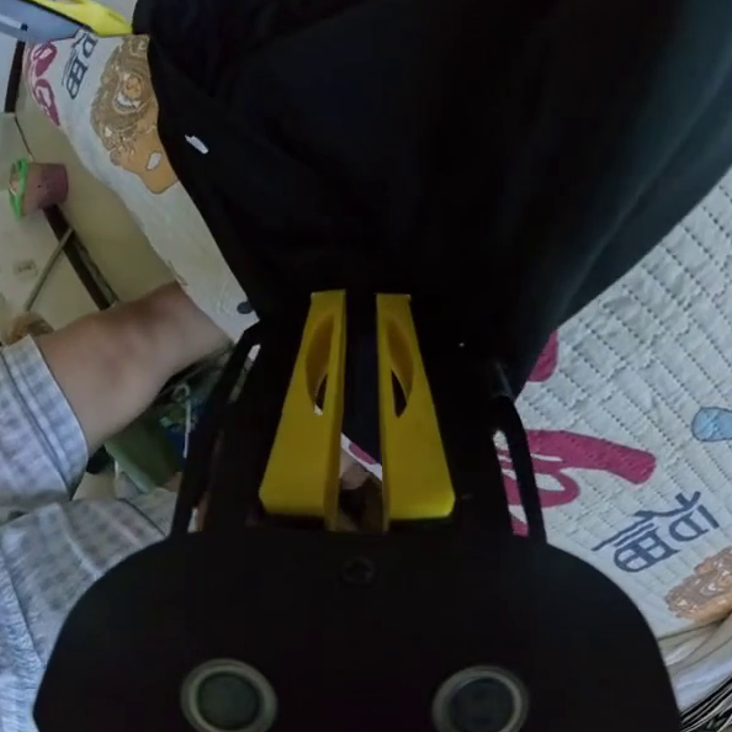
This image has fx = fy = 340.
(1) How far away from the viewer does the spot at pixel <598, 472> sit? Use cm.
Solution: Looks like 17.6 cm.
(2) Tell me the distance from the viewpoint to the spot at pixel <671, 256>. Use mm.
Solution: 111 mm from the camera.
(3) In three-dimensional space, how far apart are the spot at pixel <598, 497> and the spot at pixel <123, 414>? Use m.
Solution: 0.420 m
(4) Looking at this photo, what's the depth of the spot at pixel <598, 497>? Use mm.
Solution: Somewhere near 183 mm.
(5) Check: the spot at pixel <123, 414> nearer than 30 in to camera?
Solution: yep
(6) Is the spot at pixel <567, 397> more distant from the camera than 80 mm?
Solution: yep
